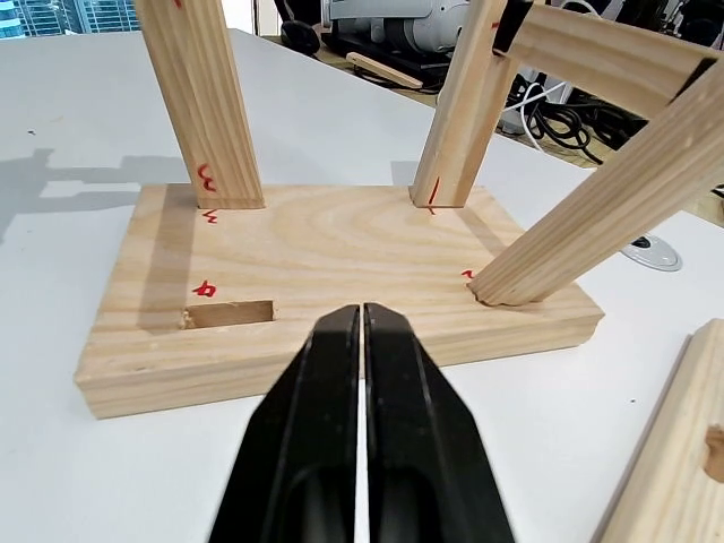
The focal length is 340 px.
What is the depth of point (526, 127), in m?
0.448
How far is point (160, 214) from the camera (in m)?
0.188
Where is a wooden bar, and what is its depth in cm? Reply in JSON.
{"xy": [184, 31], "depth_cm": 15.4}
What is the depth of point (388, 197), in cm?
23.5
